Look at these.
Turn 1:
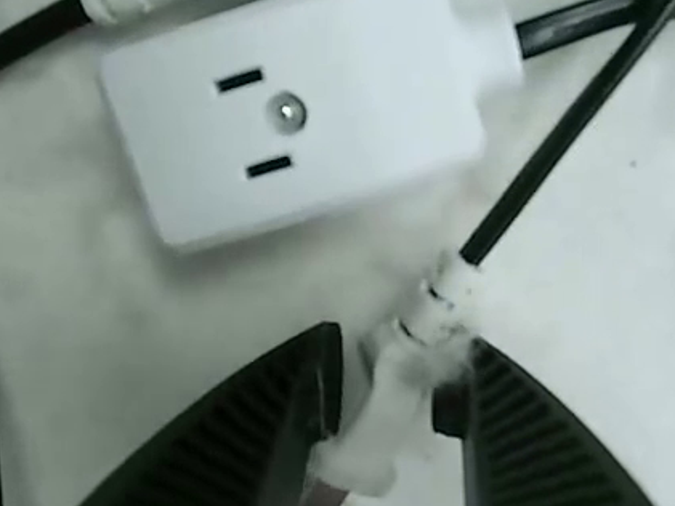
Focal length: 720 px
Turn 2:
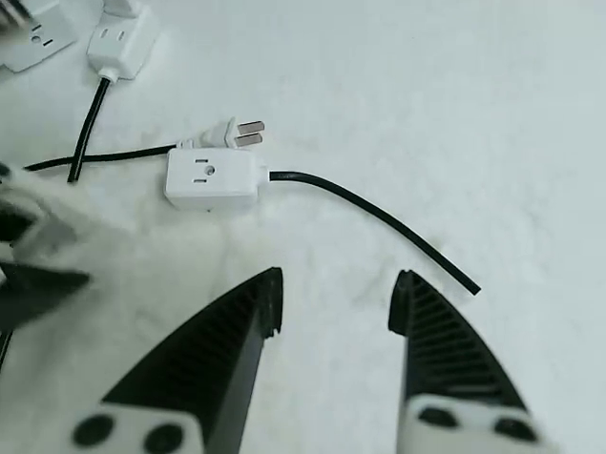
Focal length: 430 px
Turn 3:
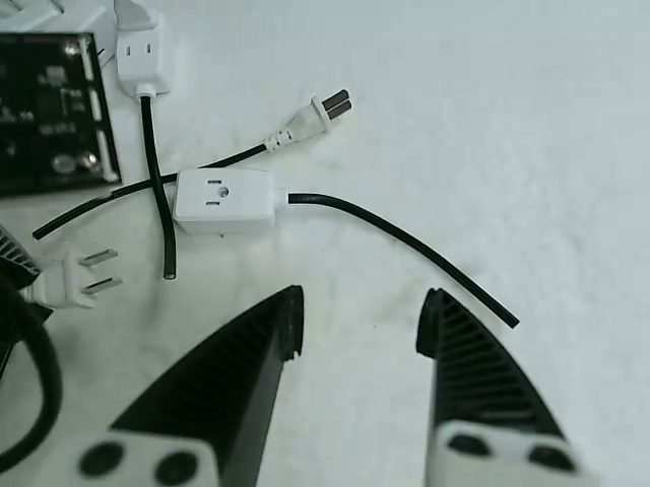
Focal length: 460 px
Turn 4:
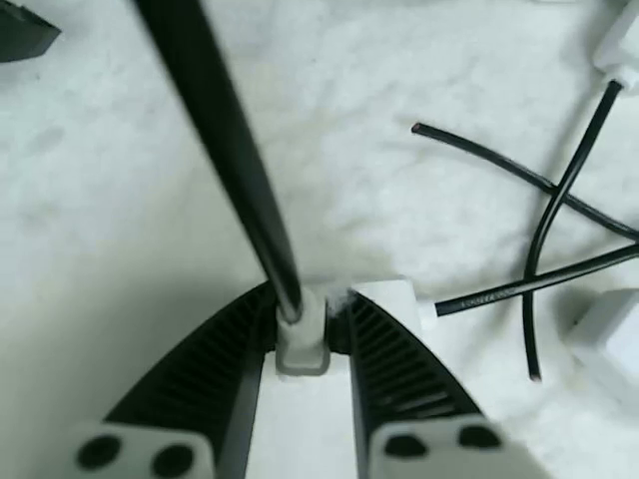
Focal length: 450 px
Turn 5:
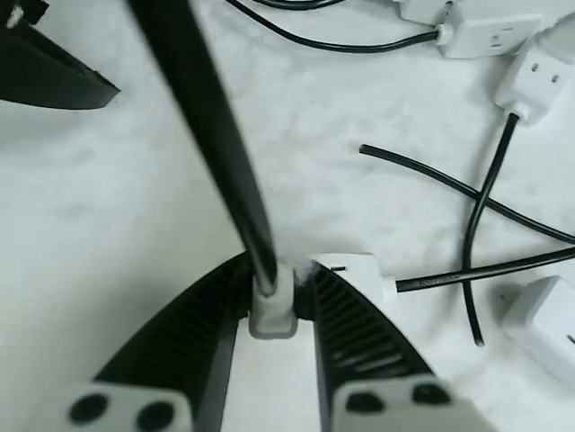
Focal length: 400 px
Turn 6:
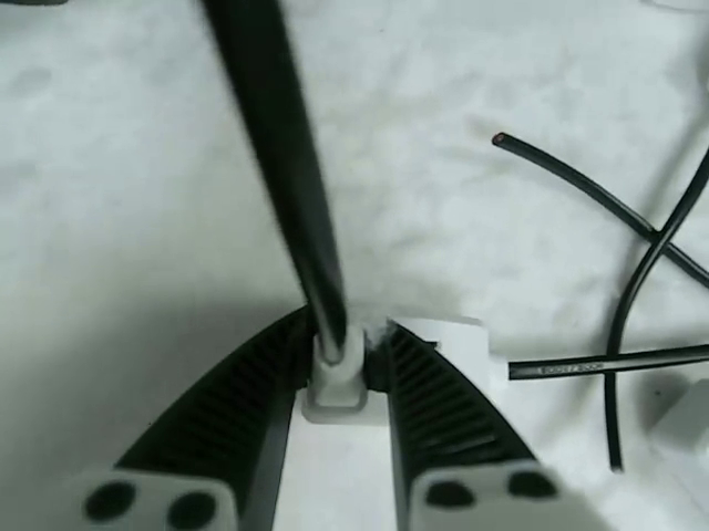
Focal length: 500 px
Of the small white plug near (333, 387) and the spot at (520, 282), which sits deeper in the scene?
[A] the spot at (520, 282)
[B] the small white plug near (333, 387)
A
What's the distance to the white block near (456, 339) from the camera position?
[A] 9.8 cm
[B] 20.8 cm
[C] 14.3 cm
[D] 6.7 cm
C
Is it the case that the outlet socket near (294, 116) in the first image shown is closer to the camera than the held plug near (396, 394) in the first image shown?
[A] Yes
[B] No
A
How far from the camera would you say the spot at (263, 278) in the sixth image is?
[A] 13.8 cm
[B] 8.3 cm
A
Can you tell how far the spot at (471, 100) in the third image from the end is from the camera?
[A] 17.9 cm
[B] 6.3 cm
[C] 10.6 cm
A
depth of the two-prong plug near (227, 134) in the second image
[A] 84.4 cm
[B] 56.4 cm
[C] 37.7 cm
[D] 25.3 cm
D
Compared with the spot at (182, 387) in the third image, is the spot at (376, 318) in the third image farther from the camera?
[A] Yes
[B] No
A
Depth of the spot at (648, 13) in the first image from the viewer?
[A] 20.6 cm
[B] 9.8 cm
B
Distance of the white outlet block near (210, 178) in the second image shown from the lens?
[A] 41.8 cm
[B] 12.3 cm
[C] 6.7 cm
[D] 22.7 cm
D
